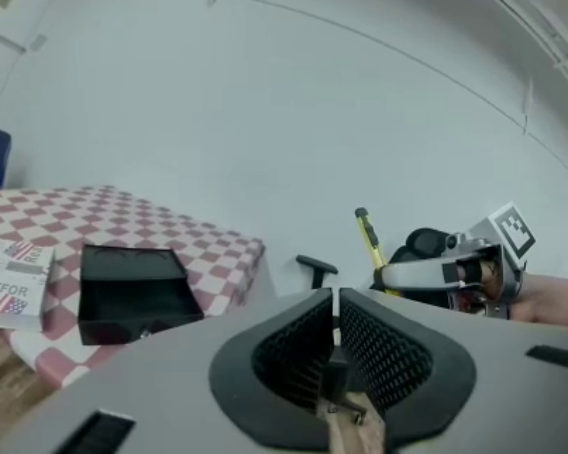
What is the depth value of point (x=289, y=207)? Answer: 1.163 meters
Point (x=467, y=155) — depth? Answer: 1.022 meters
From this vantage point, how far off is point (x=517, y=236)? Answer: 0.145 meters
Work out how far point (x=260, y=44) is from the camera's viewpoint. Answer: 0.962 meters
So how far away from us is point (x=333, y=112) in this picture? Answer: 1.028 meters
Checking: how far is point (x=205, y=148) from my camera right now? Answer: 1.118 meters
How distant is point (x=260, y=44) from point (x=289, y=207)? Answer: 0.970 meters
